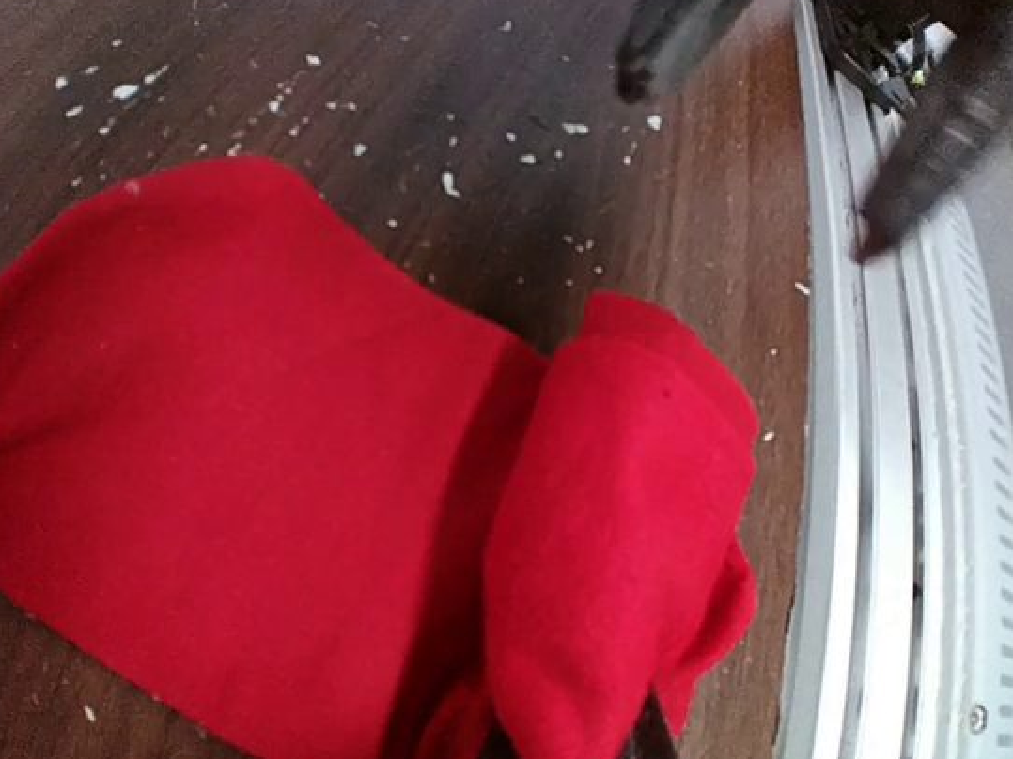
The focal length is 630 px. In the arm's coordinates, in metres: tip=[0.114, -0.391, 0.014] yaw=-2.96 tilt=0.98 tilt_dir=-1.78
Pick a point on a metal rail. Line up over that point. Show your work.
Metal rail: at (872, 480)
Spot straight below the gripper: (577, 706)
Offset right in the image: about 0.107 m
Offset up in the image: about 0.056 m
Image right, in the arm's axes = (cos(yaw), sin(yaw)) = (cos(-2.96), sin(-2.96)) = (-0.984, -0.181)
Image up, in the arm's axes = (-sin(yaw), cos(yaw)) = (0.181, -0.984)
Move = offset right * image right + offset up * image up = 0.107 * (-0.984, -0.181) + 0.056 * (0.181, -0.984) = (-0.095, -0.074) m
New position = tip + move = (0.114, -0.391) + (-0.095, -0.074) = (0.019, -0.465) m
Distance to move = sqrt((-0.095)^2 + (-0.074)^2) = 0.120 m
Lined up to begin with (within 0.02 m)? 0.120 >= 0.02, so no
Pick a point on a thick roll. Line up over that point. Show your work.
Thick roll: at (611, 536)
Spot straight below the gripper: (577, 706)
Offset right in the image: about -0.010 m, after correcting for the viewing angle (in raw pixels, the point is right of the landing spot)
Offset up in the image: about 0.023 m
Image right, in the arm's axes = (cos(yaw), sin(yaw)) = (cos(-2.96), sin(-2.96)) = (-0.984, -0.181)
Image up, in the arm's axes = (-sin(yaw), cos(yaw)) = (0.181, -0.984)
Move = offset right * image right + offset up * image up = -0.010 * (-0.984, -0.181) + 0.023 * (0.181, -0.984) = (0.014, -0.021) m
New position = tip + move = (0.114, -0.391) + (0.014, -0.021) = (0.128, -0.412) m
Distance to move = sqrt(0.014^2 + (-0.021)^2) = 0.025 m
Lined up to begin with (within 0.02 m)? 0.025 >= 0.02, so no
